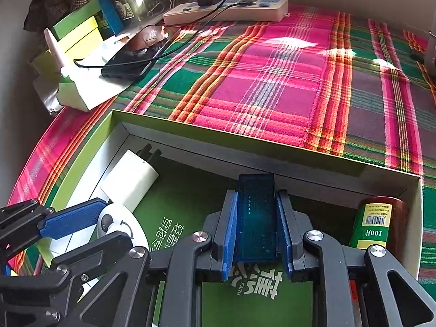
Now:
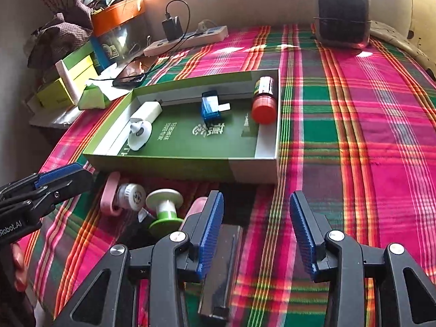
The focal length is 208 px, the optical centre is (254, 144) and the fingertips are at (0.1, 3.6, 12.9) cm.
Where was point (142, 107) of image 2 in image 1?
[121, 166]
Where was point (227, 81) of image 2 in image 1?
[296, 159]
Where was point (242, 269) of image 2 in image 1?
out of view
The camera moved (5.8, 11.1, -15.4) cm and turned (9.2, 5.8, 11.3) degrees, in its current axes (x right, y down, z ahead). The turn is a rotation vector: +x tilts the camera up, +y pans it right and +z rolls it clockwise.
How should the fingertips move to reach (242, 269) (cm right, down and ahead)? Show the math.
Same point in image 1: out of view, so can't triangulate
Estimated depth ≈ 13.3 cm
Right of the camera ≈ -0.9 cm
Down from the camera ≈ 9.2 cm
Offset = (right, down, depth) - fingertips = (-0.9, 9.2, 13.3) - (0.1, 3.6, 12.9) = (-1.0, 5.6, 0.4) cm
Is that point where the fingertips would close? no
